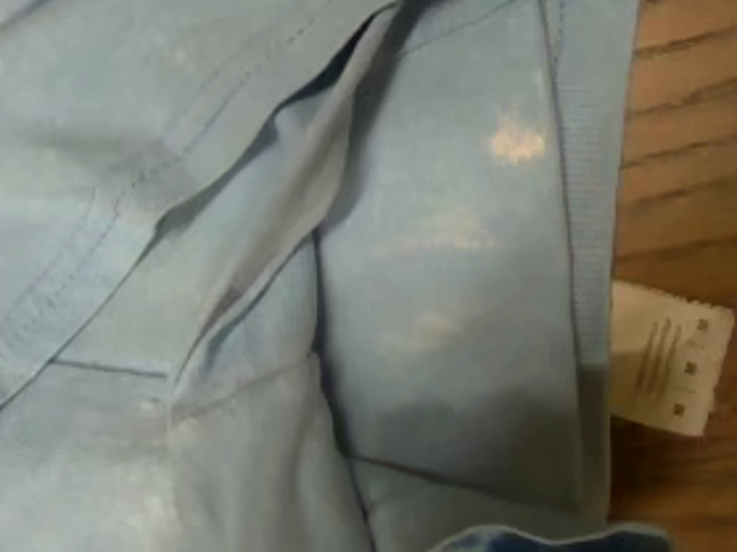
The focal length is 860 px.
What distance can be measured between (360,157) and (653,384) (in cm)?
7.5

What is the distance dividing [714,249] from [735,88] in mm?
32

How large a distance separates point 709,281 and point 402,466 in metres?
0.071

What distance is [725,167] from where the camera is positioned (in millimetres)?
167

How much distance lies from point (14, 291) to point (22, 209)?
0.063ft

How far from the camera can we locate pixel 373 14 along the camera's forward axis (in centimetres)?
15.6

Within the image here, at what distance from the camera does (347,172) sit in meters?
0.176

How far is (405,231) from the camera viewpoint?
17.6 centimetres

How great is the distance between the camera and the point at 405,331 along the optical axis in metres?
0.177

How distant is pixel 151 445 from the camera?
18.3 centimetres

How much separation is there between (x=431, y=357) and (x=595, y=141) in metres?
0.055

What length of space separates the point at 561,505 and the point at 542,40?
0.090 m

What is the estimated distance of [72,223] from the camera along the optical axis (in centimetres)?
18.9

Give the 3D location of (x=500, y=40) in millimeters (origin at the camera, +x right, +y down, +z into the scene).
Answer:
(26, -46, 167)

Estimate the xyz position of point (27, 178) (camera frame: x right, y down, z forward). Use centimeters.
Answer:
(-7.5, -2.2, 18.7)

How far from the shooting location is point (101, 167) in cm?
18.1

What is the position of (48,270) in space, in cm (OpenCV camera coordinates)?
(-7.2, -0.1, 19.3)

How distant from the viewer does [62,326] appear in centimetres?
19.3
